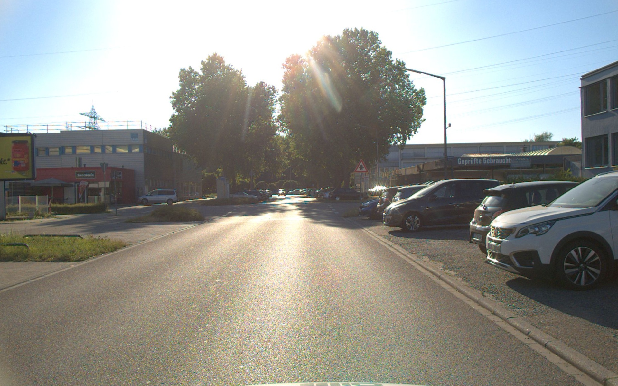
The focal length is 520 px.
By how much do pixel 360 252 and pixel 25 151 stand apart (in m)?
28.4

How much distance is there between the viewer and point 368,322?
20.6 ft

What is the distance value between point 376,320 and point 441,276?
3319 mm

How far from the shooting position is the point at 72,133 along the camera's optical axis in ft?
208

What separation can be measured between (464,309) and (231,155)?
216ft

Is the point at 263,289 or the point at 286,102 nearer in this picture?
the point at 263,289

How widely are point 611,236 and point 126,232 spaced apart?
18927mm

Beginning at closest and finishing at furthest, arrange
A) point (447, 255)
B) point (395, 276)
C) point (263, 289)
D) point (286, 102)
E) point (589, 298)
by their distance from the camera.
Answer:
point (589, 298)
point (263, 289)
point (395, 276)
point (447, 255)
point (286, 102)

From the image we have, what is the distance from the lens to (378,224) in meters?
22.3

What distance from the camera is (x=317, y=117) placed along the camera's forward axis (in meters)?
60.6

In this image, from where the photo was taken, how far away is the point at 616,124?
29.8 meters

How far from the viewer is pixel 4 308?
24.9 feet

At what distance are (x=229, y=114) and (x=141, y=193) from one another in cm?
1551

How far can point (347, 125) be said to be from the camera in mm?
64590

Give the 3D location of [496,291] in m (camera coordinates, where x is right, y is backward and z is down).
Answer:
(2.73, -7.76, 1.45)

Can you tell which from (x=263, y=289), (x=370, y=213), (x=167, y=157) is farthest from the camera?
(x=167, y=157)

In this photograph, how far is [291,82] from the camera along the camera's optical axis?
218 ft

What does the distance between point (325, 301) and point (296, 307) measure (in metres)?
0.54

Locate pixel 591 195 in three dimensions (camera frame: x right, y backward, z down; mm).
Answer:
(4258, -7993, 76)

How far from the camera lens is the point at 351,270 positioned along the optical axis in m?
10.3

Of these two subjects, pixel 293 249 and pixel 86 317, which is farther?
pixel 293 249

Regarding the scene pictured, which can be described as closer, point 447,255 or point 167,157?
point 447,255

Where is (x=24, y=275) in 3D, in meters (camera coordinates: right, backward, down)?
(-5.90, -10.61, 1.66)
